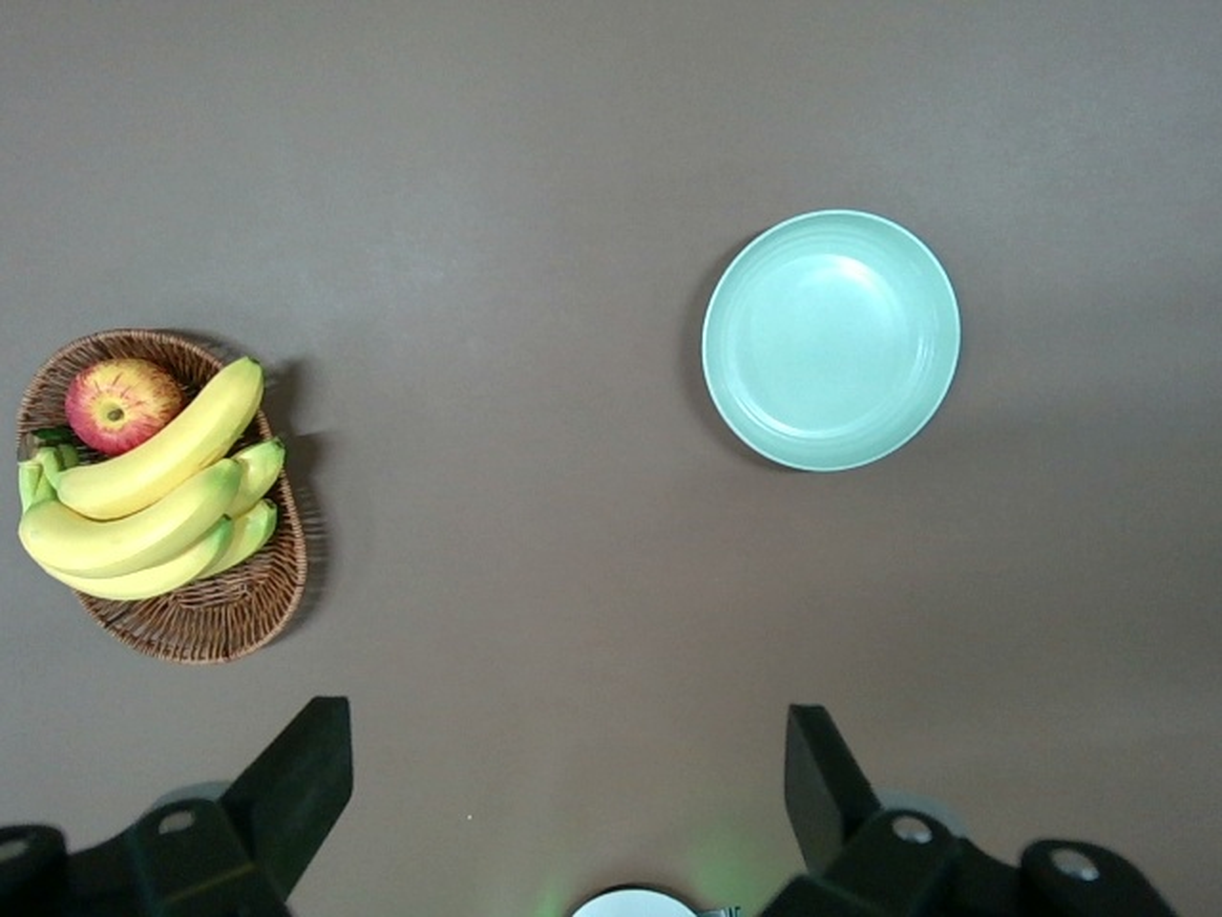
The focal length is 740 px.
In this image, the depth of the red-yellow apple is roughly 21 inches.
In the real scene, the red-yellow apple at (x=121, y=402) and the pale mint-green plate at (x=831, y=342) are separated by 21 inches, point to point.
Side to side, the width of the red-yellow apple is about 3 inches.
The pale mint-green plate is roughly 8 inches across.
From where the picture was taken, the pale mint-green plate is about 23 inches away.
The z-distance from the camera to the brown wicker basket is 25 inches.
